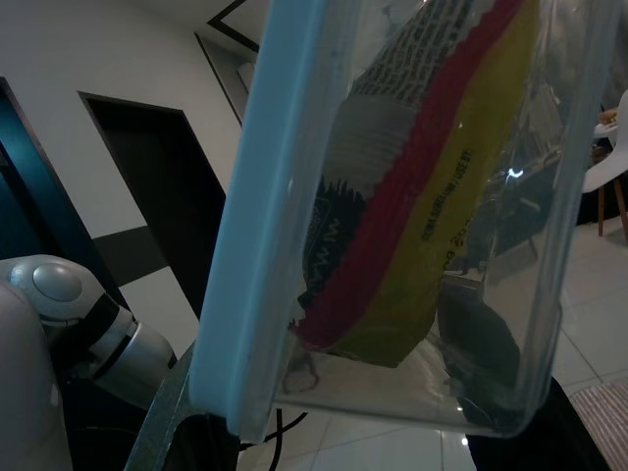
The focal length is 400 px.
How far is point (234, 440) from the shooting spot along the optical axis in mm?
74

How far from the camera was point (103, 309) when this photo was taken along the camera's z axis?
32.9 centimetres

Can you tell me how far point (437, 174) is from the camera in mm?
76

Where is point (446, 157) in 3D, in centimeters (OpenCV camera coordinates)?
(2.5, -1.4, 7.6)

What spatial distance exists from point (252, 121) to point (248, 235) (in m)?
0.017

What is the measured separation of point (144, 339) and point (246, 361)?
329mm

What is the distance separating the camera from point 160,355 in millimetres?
355

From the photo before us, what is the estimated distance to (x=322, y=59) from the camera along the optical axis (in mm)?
60

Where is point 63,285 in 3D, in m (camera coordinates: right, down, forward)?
(-0.194, 0.042, 0.307)

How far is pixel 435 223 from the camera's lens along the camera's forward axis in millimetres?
76

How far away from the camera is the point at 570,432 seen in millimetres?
64

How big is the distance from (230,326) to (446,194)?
0.153 feet

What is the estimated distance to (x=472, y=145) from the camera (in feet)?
0.249

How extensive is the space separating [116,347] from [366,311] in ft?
1.034

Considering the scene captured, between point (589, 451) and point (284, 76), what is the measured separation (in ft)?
0.245

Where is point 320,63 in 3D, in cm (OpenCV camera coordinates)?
(0.1, -2.5, 6.0)

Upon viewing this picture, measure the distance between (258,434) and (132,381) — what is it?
12.92 inches

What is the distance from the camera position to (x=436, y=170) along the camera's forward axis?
75 millimetres
